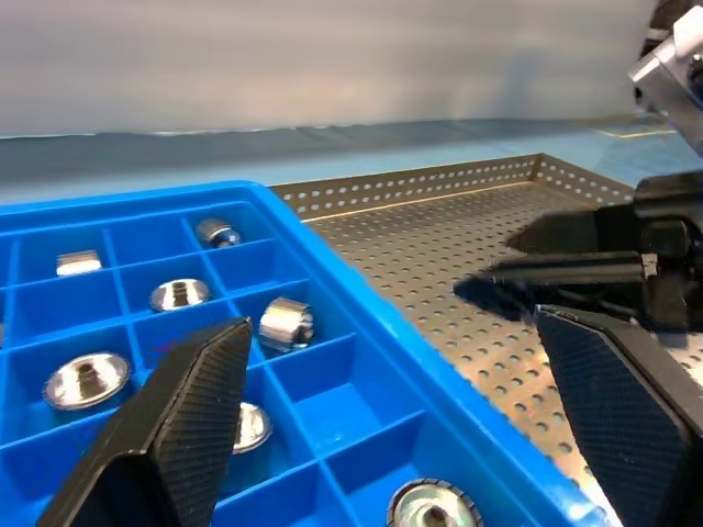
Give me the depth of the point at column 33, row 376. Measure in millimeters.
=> 208 millimeters
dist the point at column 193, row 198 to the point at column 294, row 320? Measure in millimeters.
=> 148 millimeters
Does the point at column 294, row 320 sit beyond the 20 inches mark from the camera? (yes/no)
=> no
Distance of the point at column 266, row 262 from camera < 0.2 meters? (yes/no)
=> no
